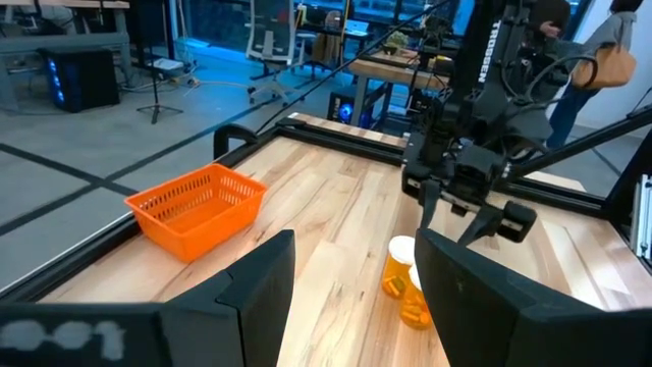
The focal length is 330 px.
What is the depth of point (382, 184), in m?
0.651
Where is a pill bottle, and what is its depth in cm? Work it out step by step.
Location: (399, 263)
Opposite edges: (392, 297), (405, 236)
Apparent size = √((405 − 392)² + (297 − 236)²) = 62 px
Physical size ≈ 7.6 cm
Depth = focal length × physical size ÷ apparent size = 330 × 7.6 ÷ 62 = 40.5 cm
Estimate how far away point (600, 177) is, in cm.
285.9
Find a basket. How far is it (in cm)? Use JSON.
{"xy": [194, 210], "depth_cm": 49.2}
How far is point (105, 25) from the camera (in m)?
2.940
